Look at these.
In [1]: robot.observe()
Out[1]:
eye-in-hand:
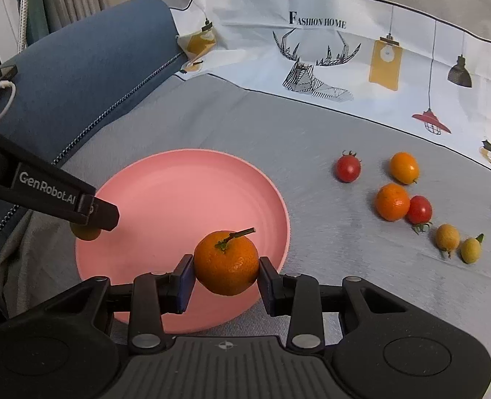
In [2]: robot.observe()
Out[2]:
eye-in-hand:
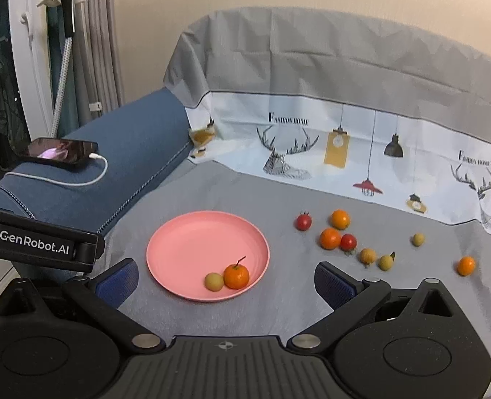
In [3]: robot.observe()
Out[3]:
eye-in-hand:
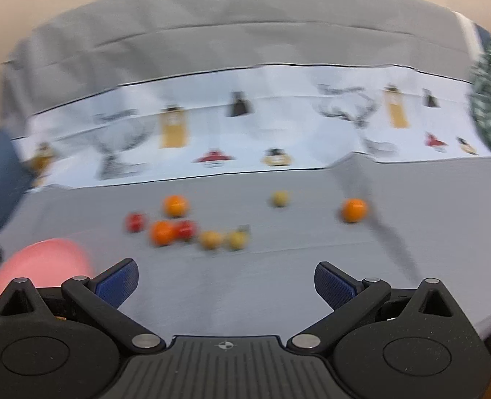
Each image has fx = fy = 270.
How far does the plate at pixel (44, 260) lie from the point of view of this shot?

35.5 centimeters

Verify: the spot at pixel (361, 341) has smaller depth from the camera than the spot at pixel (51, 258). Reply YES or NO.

YES

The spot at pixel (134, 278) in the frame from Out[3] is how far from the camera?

11.8 centimeters

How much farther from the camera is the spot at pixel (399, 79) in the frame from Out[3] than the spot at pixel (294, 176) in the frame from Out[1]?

33.9 centimeters

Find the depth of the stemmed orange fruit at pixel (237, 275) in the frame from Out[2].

38.7 centimeters

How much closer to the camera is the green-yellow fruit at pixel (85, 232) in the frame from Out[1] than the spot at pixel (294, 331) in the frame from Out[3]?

12.1 centimeters

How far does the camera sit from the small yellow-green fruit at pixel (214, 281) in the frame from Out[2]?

38.6 centimeters

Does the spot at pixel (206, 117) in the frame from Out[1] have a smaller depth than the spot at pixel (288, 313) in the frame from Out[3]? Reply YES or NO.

NO

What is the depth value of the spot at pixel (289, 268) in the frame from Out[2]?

44.4 centimeters

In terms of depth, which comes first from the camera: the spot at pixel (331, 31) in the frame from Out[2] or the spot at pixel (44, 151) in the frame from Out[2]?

the spot at pixel (44, 151) in the frame from Out[2]

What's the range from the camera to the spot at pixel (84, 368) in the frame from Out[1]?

4.1 centimeters

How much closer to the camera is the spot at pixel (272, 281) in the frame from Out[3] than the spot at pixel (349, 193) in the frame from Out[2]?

28.4 centimeters

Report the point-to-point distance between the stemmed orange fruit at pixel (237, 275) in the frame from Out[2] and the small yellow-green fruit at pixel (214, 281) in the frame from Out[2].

3.5 centimeters

